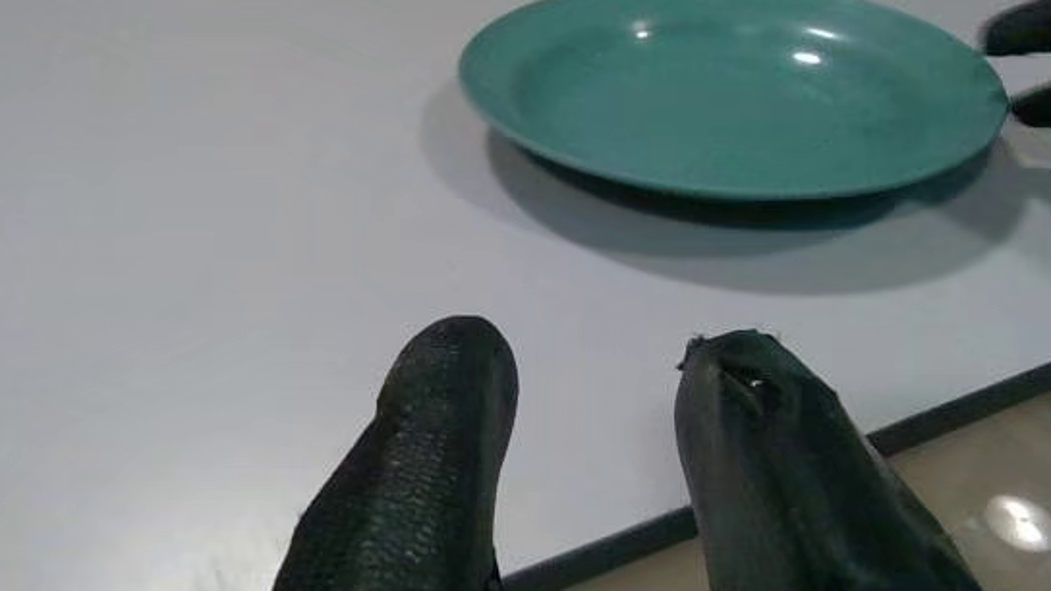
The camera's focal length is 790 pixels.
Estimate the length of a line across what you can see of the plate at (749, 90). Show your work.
Actual span ≈ 20.9 cm
Edges: (466, 90), (1003, 90)
Apparent span = 1003 − 466 = 537 px
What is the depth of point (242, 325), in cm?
25.8
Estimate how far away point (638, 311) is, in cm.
25.3
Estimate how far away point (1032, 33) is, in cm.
27.5
